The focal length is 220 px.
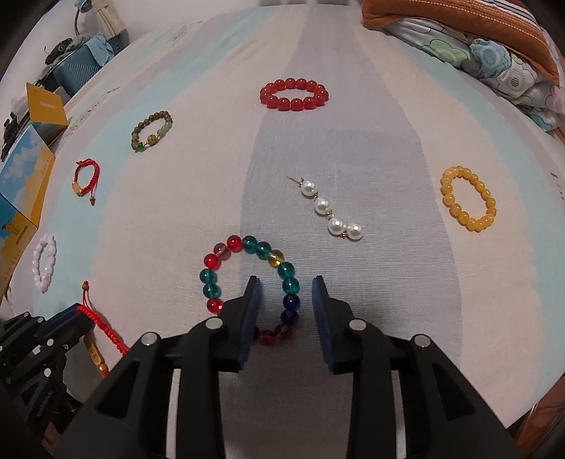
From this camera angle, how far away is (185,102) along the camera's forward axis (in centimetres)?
22.1

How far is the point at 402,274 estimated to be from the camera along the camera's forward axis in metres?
0.121

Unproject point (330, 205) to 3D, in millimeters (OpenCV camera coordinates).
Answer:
(28, -17, 142)

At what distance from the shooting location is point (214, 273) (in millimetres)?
127

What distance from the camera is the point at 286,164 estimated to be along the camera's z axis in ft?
0.526

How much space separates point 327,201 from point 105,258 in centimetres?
18.2

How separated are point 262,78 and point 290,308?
27.7 cm

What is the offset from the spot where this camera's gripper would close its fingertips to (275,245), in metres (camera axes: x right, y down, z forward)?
(-0.009, -0.027, 0.004)

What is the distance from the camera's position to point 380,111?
193mm

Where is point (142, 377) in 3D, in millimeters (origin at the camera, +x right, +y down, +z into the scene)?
(-45, 46, 44)

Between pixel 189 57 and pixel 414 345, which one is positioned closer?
pixel 414 345

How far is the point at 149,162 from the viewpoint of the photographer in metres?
0.173

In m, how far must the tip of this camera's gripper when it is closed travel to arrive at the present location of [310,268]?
0.018

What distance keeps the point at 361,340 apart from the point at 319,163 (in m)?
0.128

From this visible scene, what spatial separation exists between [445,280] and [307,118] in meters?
0.180

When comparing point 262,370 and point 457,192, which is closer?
point 262,370

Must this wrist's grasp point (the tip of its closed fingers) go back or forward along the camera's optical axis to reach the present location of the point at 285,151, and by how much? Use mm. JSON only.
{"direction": "forward", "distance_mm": 37}

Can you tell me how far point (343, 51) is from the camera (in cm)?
30.5

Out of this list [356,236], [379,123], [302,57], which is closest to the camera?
[356,236]

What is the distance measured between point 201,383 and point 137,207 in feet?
0.520

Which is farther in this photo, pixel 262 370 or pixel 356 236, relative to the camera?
pixel 356 236

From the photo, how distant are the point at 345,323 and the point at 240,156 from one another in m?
0.144

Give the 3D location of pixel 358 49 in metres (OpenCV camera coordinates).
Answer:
(0.145, -0.375, 0.318)

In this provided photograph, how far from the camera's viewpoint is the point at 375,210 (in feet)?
0.460

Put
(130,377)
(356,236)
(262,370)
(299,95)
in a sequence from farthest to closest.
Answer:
(299,95)
(356,236)
(262,370)
(130,377)

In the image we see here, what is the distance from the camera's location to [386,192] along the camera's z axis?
0.480ft

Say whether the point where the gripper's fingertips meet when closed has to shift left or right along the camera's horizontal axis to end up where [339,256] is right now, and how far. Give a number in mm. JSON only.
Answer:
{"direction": "right", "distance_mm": 30}
